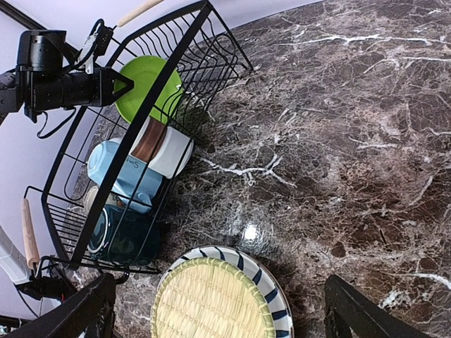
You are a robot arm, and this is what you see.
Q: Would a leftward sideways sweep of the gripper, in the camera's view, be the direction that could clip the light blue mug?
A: Yes.
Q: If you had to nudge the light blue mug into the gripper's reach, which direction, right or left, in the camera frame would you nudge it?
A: Right.
